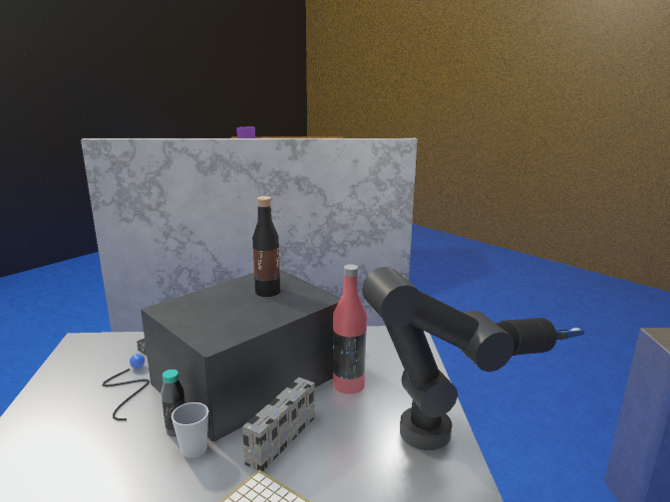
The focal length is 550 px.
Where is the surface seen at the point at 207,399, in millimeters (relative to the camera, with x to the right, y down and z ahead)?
(-249, 292, 1073)

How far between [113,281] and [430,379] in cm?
120.9

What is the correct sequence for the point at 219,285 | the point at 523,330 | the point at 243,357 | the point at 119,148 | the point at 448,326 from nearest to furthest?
the point at 448,326, the point at 523,330, the point at 243,357, the point at 219,285, the point at 119,148

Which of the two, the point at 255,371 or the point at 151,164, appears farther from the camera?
the point at 151,164

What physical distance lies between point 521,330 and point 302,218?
91.7 centimetres

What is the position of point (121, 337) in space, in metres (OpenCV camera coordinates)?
(-0.581, 0.235, 1.493)

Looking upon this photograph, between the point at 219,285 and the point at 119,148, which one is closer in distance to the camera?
the point at 219,285

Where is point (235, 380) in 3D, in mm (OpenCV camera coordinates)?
(-199, 262, 1102)

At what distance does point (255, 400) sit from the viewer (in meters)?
1.156

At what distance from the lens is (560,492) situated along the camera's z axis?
85.45 inches

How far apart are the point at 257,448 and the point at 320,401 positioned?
24.6 cm

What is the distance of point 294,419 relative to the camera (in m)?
1.099

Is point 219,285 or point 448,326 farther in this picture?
point 219,285

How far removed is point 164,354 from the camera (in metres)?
1.182

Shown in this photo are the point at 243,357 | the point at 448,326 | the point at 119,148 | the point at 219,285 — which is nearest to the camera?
the point at 448,326

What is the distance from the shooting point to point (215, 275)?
183.2cm

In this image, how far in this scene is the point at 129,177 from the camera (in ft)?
5.572

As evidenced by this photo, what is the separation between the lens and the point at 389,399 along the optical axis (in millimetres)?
1238

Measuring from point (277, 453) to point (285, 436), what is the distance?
0.114 feet

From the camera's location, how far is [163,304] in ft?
4.073

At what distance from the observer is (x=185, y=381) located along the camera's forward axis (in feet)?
3.712

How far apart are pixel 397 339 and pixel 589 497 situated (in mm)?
1663

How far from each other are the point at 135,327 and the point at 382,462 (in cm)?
114.6
